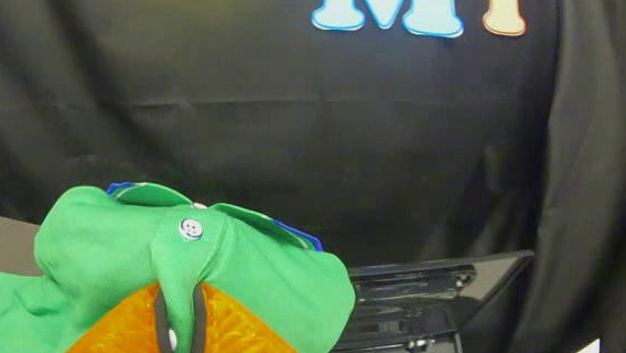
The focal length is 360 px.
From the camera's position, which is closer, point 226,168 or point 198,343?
point 198,343

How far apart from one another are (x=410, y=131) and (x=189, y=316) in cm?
89.2

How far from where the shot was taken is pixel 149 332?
0.097m

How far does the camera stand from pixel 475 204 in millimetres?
1225

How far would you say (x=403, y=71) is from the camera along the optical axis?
83.6cm

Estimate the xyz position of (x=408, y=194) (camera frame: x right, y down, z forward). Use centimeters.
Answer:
(29.0, 6.5, 106.0)

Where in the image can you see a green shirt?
(95, 260)

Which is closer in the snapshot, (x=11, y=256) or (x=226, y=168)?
(x=11, y=256)

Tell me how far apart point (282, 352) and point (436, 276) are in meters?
0.321

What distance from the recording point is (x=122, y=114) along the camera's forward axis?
764 millimetres

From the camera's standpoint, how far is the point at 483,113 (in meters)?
0.974

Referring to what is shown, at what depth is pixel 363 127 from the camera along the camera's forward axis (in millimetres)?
898

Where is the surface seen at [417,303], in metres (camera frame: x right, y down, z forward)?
(0.131, 0.165, 0.384)

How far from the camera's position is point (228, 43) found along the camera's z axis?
2.412ft

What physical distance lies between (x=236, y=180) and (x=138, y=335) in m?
0.839

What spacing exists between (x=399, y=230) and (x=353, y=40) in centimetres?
68.2

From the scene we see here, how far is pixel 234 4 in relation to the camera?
0.691 meters

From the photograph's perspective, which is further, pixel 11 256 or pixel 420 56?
pixel 420 56
